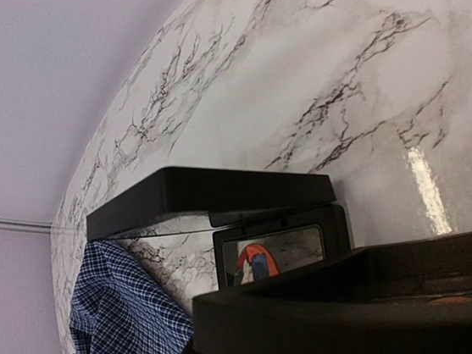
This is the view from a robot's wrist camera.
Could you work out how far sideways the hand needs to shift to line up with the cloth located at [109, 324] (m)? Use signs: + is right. -0.124
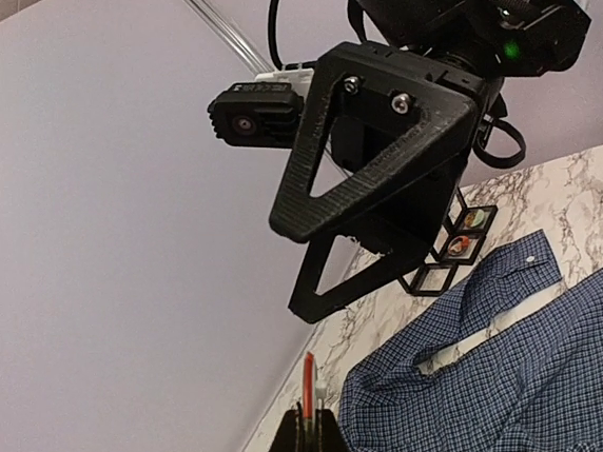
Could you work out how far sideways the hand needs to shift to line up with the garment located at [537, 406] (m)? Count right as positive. +0.249
